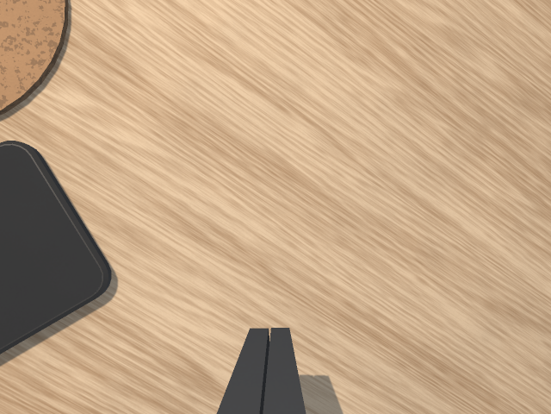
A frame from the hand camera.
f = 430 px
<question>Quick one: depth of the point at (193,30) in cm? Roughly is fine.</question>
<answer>19</answer>
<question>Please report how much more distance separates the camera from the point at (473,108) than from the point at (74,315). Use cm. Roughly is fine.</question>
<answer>3</answer>
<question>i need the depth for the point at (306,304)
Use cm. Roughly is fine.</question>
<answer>19</answer>
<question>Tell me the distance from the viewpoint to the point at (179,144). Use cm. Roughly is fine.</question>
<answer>19</answer>
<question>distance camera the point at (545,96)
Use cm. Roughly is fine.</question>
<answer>21</answer>
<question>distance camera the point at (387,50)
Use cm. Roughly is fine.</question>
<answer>20</answer>
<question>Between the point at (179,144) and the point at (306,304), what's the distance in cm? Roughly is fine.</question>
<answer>9</answer>
